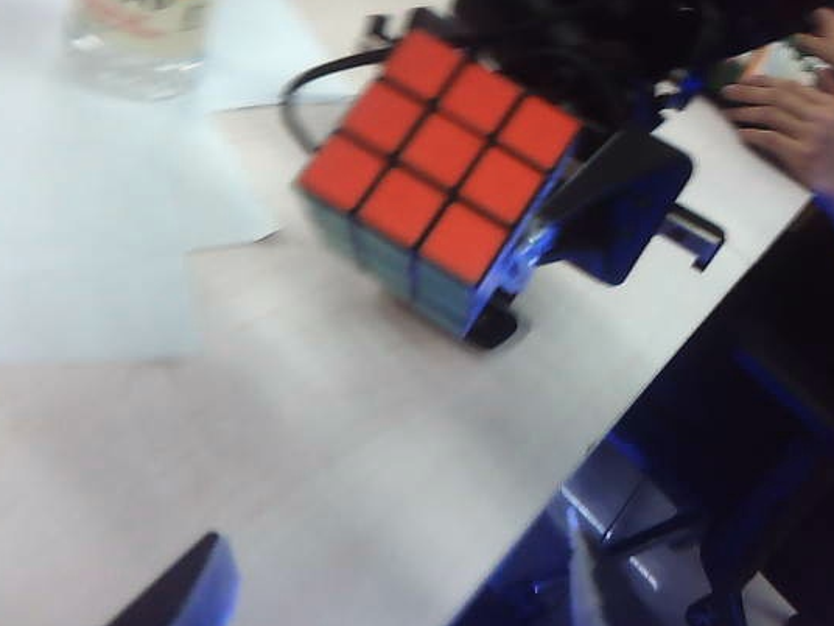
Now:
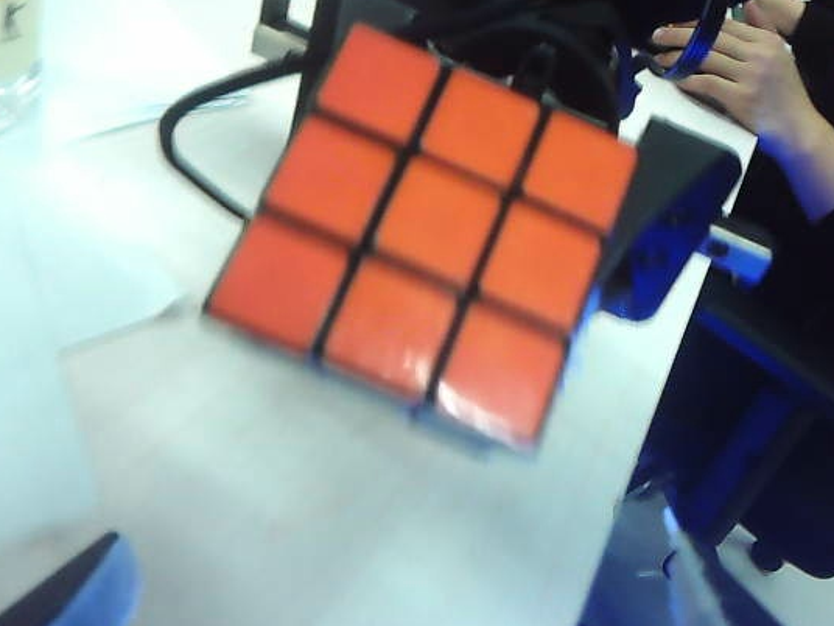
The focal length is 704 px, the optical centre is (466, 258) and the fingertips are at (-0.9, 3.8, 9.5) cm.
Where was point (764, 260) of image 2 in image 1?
[713, 245]
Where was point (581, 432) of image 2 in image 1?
[572, 389]
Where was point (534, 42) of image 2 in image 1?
[560, 64]
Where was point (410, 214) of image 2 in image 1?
[425, 143]
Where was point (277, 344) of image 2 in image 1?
[332, 207]
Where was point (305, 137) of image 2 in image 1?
[370, 92]
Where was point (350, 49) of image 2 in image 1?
[408, 42]
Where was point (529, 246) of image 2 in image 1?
[496, 172]
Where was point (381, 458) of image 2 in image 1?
[405, 371]
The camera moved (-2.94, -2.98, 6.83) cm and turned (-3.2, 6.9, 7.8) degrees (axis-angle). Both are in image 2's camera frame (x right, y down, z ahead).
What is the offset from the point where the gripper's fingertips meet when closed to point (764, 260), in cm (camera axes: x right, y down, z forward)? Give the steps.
In image 1: (713, 245)
Lens distortion: small
Corrected for the turn = (713, 245) rotated by (3.2, -6.9, -7.8) degrees = (616, 180)
Shift in x = 616 - 764 = -148 px
Pixels from centre = 616 - 466 = 150 px
Depth = (focal length * move right - pixels from centre * move ahead) / shift = (704 * (-2.94) - 150 * 6.83) / (-148) = (-2069.76 - 1024.5) / (-148) = -3094.26 / (-148) = 20.9 cm
Right of the camera = (x - centre x) * depth / focal length = (764 - 466) * 20.9 / 704 = 8.8 cm
Down from the camera = (y - centre y) * depth / focal length = (260 - 258) * 20.9 / 704 = 0.1 cm
From the fingertips = (right, down, depth) - fingertips = (8.8, 0.1, 20.9) - (-0.9, 3.8, 9.5) = (9.7, -3.7, 11.4) cm
Would closing now pinch that exact spot? no
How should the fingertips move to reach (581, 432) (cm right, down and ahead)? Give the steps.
In image 1: (572, 389)
Lens distortion: small
Corrected for the turn = (572, 389) rotated by (3.2, -6.9, -7.8) degrees = (500, 338)
Shift in y = 338 - 432 = -94 px
Pixels from centre = 338 - 258 = 80 px
Depth = (focal length * move down - pixels from centre * move ahead) / shift = (704 * (-2.98) - 80 * 6.83) / (-94) = (-2097.92 - 546.4) / (-94) = -2644.32 / (-94) = 28.1 cm
Right of the camera = (x - centre x) * depth / focal length = (581 - 466) * 28.1 / 704 = 4.6 cm
Down from the camera = (y - centre y) * depth / focal length = (432 - 258) * 28.1 / 704 = 6.9 cm
From the fingertips = (right, down, depth) - fingertips = (4.6, 6.9, 28.1) - (-0.9, 3.8, 9.5) = (5.5, 3.1, 18.6) cm
Would closing now pinch that exact spot? no
